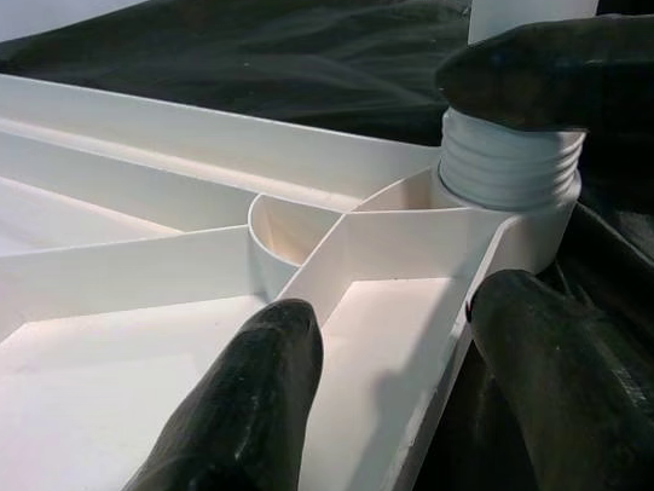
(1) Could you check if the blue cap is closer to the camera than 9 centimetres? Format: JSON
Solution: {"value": null}
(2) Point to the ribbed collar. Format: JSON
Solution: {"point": [508, 171]}
